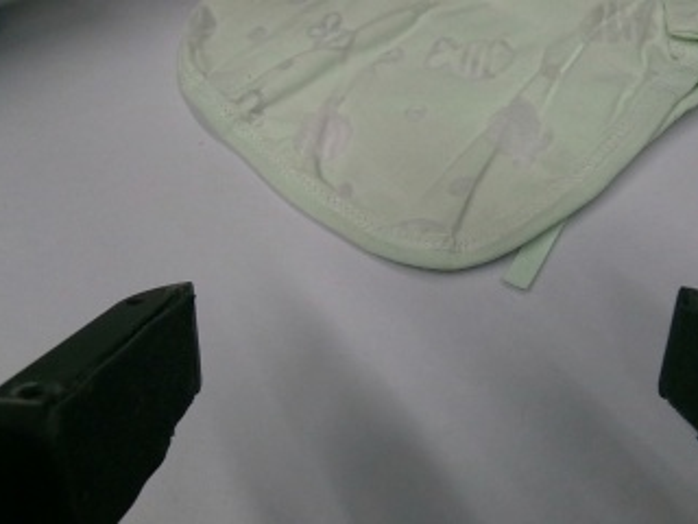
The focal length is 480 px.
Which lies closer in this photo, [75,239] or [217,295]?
[217,295]

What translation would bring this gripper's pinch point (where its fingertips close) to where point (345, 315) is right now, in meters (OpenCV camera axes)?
(-0.017, 0.009, 0.026)

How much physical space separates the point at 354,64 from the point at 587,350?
138mm

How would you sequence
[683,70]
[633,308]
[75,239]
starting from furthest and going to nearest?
[75,239] > [683,70] > [633,308]

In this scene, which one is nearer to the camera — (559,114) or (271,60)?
(559,114)

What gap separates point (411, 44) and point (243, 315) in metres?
0.126

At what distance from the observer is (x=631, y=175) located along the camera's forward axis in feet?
0.458

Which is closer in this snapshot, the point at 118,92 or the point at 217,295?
the point at 217,295

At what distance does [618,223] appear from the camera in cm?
13.3

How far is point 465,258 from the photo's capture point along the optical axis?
0.441 feet

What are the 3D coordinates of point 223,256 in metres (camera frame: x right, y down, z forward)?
(-0.041, -0.002, 0.159)

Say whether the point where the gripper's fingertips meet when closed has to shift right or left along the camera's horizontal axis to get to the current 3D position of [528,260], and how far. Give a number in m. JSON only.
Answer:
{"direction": "right", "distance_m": 0.035}

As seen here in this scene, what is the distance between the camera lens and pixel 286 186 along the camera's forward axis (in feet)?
0.541

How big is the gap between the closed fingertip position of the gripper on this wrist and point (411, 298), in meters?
0.025

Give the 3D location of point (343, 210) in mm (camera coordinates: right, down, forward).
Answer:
(-1, -17, 154)

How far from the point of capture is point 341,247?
0.150 meters

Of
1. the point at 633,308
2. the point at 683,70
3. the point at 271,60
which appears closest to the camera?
the point at 633,308

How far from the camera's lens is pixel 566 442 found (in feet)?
0.354

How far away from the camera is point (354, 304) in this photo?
139 millimetres

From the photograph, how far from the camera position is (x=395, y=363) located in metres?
0.127

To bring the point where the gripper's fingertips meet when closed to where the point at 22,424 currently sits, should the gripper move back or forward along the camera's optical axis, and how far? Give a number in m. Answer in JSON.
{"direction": "back", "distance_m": 0.057}

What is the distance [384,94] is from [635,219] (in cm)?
9.7

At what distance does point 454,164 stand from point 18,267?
15.8cm

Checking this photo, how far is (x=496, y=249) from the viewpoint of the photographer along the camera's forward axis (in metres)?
0.134

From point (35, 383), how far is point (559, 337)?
111 mm

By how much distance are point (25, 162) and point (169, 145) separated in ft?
0.218

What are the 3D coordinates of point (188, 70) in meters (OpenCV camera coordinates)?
(-0.068, -0.081, 0.205)
